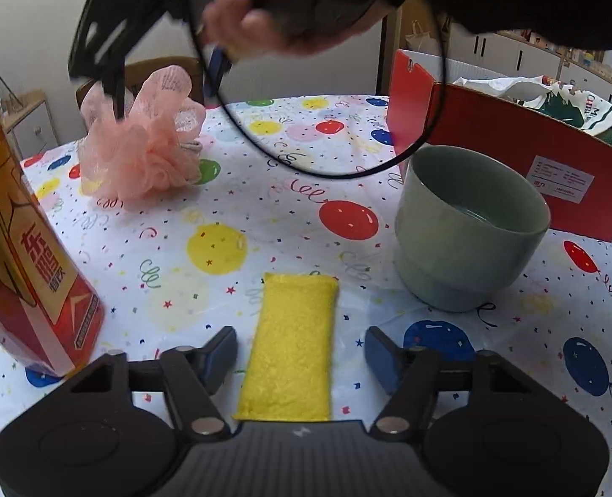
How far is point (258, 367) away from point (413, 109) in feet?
0.79

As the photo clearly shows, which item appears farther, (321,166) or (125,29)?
(321,166)

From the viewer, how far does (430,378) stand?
0.07 m

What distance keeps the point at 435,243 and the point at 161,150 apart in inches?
8.31

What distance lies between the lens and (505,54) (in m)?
1.49

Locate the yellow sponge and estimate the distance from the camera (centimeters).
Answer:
(291, 347), 15.1 centimeters

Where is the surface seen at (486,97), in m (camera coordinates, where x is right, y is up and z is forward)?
(0.127, 0.107, 0.178)

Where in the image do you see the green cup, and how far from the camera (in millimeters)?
[468,228], 128 millimeters

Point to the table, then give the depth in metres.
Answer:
(227, 212), 0.245 metres

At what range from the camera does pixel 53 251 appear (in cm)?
12.0

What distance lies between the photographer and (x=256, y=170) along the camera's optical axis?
0.962 feet

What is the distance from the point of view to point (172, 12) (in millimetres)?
148

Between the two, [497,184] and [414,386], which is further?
[497,184]

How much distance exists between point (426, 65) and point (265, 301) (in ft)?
1.19

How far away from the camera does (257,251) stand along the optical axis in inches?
8.36

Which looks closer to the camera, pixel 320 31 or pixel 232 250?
pixel 320 31

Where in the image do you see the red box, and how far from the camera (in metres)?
[515,145], 0.198 metres

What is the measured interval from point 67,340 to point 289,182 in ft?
0.71

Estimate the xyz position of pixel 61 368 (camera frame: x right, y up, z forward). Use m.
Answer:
(-0.134, -0.065, 0.126)

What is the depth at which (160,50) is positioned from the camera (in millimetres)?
812

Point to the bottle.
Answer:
[20,246]

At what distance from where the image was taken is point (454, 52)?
74.50 inches
